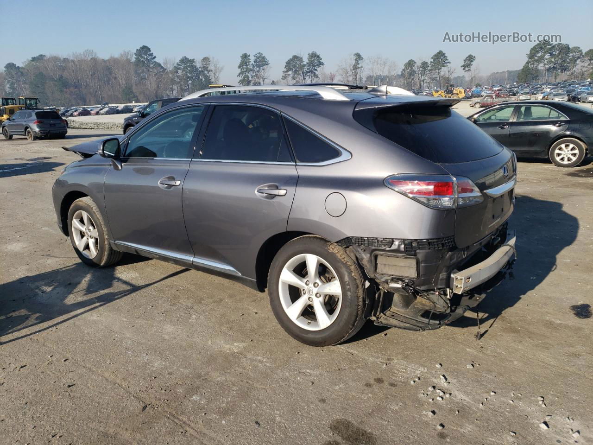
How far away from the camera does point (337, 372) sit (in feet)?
10.3

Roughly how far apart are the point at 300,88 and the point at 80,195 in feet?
9.59

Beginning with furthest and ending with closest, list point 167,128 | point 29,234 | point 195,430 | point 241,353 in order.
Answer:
point 29,234
point 167,128
point 241,353
point 195,430

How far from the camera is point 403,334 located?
3.66 m

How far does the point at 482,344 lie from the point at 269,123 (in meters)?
2.31

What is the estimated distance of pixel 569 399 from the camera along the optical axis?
9.21 feet

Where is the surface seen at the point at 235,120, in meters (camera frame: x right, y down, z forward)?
(-0.51, -0.85, 3.91)

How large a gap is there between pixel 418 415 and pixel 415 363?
1.81 feet

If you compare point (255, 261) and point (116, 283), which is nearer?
point (255, 261)

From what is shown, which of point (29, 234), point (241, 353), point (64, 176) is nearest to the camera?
point (241, 353)

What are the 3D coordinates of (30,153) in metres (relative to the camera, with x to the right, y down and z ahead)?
(-9.92, -2.56, 17.48)

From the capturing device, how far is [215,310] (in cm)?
414

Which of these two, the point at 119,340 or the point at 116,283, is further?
the point at 116,283

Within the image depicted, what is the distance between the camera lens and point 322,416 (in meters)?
2.72

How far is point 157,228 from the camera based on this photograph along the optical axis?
169 inches

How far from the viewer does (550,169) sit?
10.8 metres

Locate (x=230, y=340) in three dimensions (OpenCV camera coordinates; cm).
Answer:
(-50, 90, 361)

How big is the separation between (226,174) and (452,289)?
1.91 m

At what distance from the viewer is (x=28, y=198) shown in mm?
9227

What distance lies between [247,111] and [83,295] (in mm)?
2391

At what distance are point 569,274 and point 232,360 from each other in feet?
11.6

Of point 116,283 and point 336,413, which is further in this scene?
point 116,283

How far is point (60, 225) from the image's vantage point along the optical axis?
5.45m
